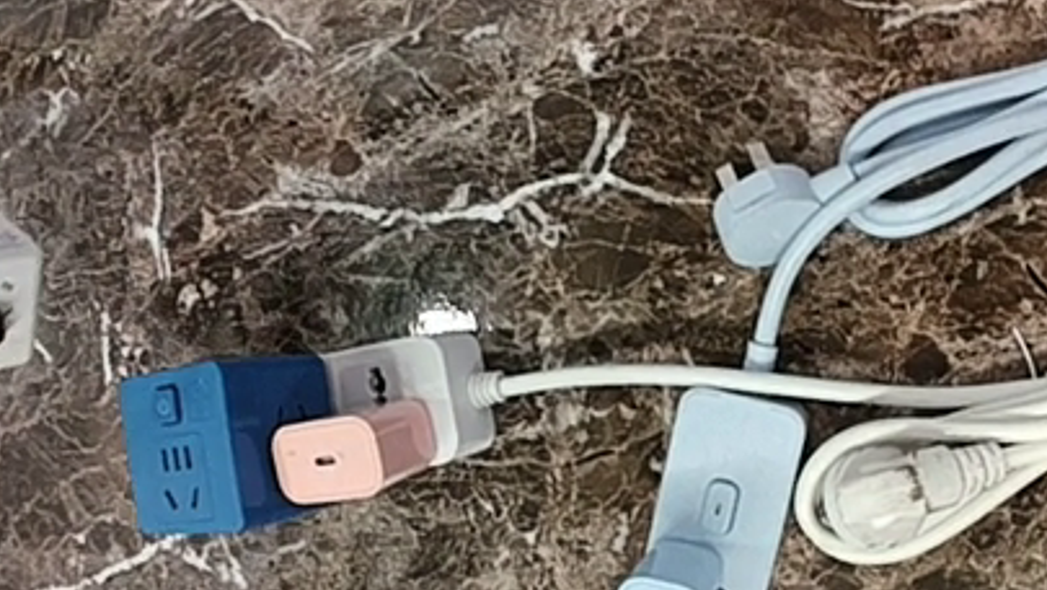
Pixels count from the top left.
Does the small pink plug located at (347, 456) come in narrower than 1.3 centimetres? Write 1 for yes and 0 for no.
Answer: 0
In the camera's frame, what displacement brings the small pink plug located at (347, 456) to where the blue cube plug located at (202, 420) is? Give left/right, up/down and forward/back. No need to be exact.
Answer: Left 5 centimetres / up 1 centimetre / back 0 centimetres.
